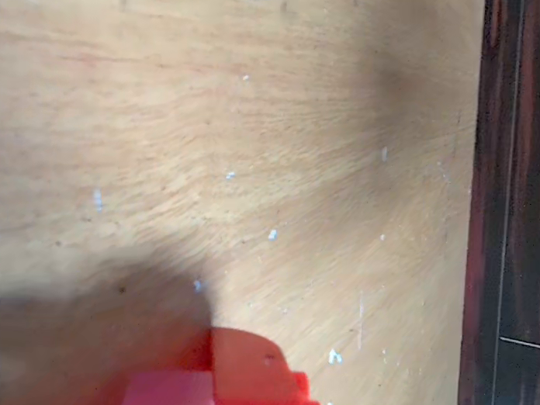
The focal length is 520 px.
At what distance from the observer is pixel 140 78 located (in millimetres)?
117

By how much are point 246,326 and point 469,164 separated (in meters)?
0.506

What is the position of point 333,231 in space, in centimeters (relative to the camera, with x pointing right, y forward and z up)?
(2.6, 24.4, -1.2)

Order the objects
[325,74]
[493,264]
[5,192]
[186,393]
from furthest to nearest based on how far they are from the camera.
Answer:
[493,264] → [325,74] → [186,393] → [5,192]

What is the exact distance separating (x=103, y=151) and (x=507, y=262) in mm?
679

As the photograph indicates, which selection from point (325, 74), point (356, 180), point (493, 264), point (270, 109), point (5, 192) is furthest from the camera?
point (493, 264)

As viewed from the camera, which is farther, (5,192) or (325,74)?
(325,74)

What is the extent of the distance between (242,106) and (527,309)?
25.23 inches

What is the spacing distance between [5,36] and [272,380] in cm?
9.0

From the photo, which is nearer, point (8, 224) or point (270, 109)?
point (8, 224)

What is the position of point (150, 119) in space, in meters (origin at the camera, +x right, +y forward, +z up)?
(-0.029, 0.122, 0.019)

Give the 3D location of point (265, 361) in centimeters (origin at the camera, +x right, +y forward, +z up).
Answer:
(-0.2, 13.5, -3.8)

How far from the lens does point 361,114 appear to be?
0.268 meters

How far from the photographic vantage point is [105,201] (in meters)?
0.111

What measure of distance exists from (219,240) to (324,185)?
3.32 inches

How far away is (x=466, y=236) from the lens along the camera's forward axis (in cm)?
64.9

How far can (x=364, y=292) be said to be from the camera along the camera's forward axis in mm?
295

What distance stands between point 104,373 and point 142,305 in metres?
0.018

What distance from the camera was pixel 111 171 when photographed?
0.112 metres

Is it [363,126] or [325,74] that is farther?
[363,126]

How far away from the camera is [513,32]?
2.185 feet

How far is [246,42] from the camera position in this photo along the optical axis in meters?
0.161

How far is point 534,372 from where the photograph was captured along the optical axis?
2.310 feet
